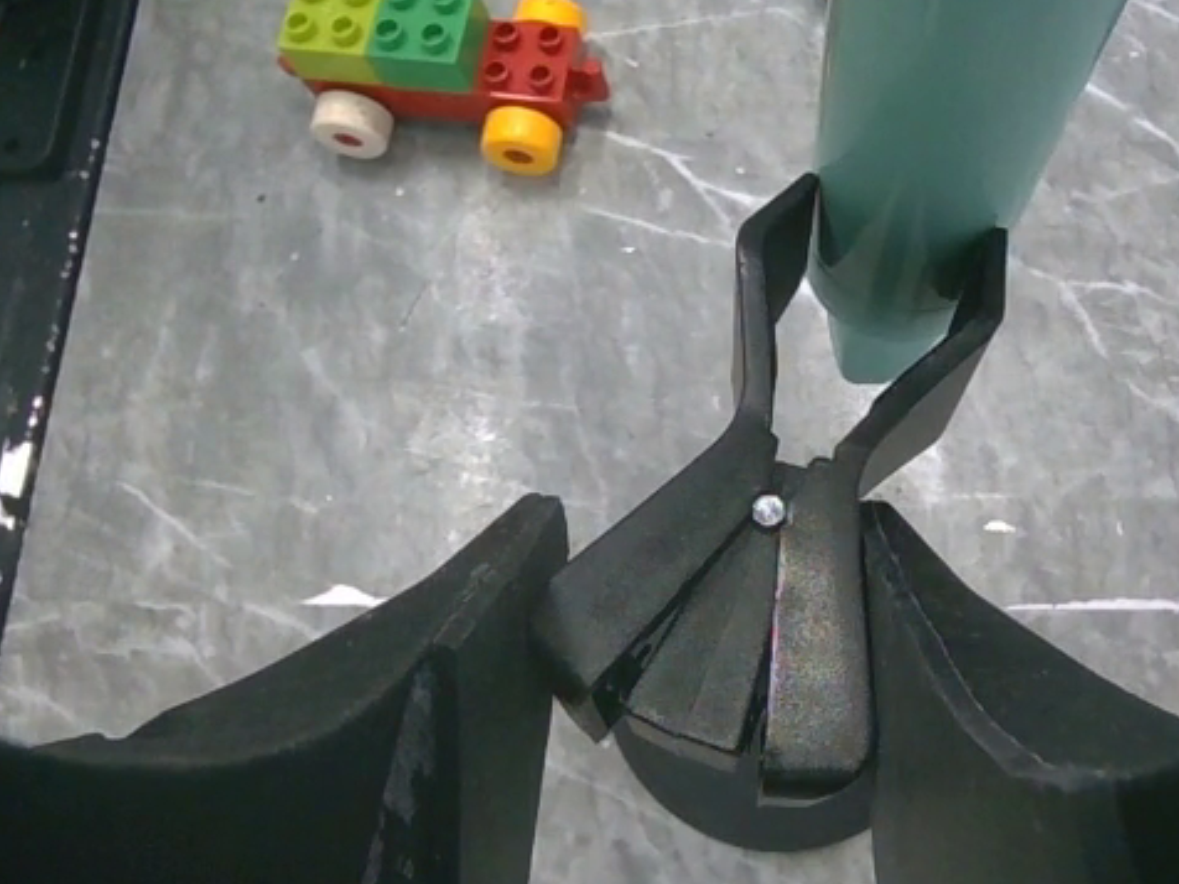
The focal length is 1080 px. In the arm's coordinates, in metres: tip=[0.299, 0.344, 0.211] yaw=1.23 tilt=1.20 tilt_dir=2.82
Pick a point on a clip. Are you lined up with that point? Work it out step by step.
Clip: pixel (667, 593)
Spot straight below the gripper: (708, 528)
Error right in the image ~ -0.003 m
Error up in the image ~ -0.013 m
Image right, in the arm's axes = (cos(yaw), sin(yaw)) = (cos(1.23), sin(1.23)) = (0.334, 0.942)
Image up, in the arm's axes = (-sin(yaw), cos(yaw)) = (-0.942, 0.334)
Move = error right * image right + error up * image up = -0.003 * (0.334, 0.942) + (-0.013) * (-0.942, 0.334) = (0.011, -0.007) m
New position = tip + move = (0.299, 0.344) + (0.011, -0.007) = (0.310, 0.337) m
Length of the move = sqrt(0.011**2 + (-0.007)**2) = 0.013 m
Lined up (within 0.02 m)? 0.013 < 0.02, so yes
